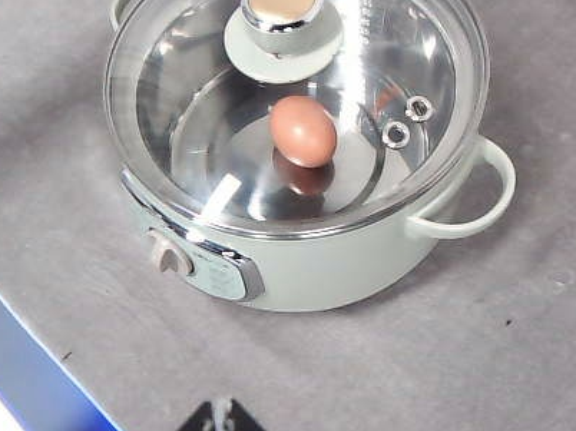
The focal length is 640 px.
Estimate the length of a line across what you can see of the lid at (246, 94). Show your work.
Physical size ≈ 24.3 cm
Endpoints: (105, 94), (485, 94)
Apparent size = 485 − 105 = 380 px
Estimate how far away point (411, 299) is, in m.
0.484
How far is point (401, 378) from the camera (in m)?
0.462
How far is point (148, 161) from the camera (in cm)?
42.5
